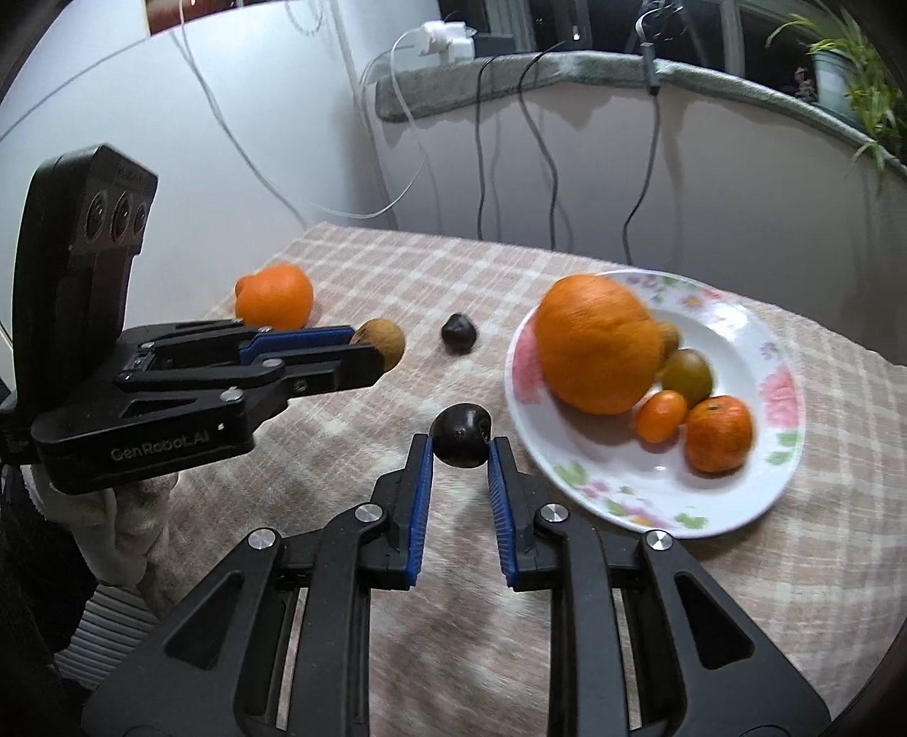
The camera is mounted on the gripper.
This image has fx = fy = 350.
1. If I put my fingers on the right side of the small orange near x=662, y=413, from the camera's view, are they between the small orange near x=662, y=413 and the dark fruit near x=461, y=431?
no
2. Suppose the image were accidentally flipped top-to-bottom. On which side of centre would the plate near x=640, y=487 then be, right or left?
right
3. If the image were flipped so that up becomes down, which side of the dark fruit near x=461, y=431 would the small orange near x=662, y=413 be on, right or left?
right
